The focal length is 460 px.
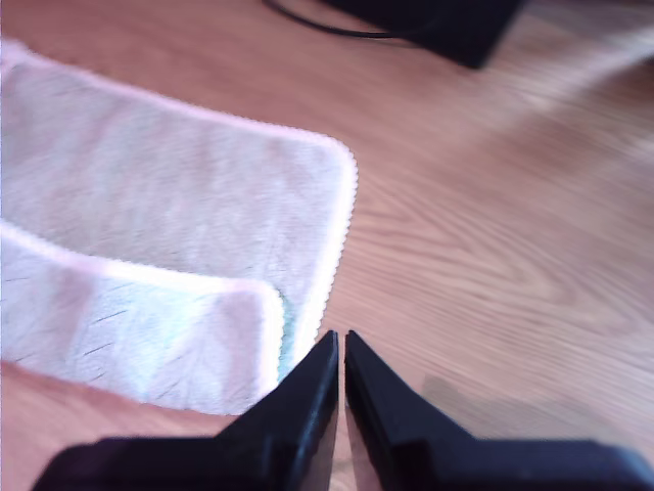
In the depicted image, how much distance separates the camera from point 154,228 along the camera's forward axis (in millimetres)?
297

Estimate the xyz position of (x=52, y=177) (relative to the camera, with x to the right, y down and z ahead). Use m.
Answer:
(-0.188, -0.047, 0.311)

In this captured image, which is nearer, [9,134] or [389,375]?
[389,375]

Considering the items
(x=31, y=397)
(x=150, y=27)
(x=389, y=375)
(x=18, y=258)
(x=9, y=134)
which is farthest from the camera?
(x=150, y=27)

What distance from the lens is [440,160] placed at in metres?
0.331

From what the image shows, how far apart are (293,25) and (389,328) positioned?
26.7 cm

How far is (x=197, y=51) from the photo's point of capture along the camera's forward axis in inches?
14.59

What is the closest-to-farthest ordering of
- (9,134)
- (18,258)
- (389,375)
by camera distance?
(389,375) < (18,258) < (9,134)

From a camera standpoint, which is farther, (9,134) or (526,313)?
(9,134)

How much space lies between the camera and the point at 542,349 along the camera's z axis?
0.892 ft

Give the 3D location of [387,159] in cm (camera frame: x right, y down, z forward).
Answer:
(3.8, -6.4, 33.0)

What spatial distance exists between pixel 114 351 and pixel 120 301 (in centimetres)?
3.0

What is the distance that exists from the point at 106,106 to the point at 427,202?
0.243 meters

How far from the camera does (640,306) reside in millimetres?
285

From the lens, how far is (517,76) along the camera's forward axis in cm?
36.8

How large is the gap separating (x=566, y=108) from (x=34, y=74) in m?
0.407

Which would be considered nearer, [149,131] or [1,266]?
[1,266]

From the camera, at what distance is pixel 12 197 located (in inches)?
11.95

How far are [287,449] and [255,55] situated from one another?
359 millimetres

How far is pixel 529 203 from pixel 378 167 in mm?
106

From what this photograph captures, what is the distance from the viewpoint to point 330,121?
1.128ft

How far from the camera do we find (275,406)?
0.088 metres

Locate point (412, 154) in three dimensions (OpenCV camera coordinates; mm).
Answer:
(56, -67, 333)
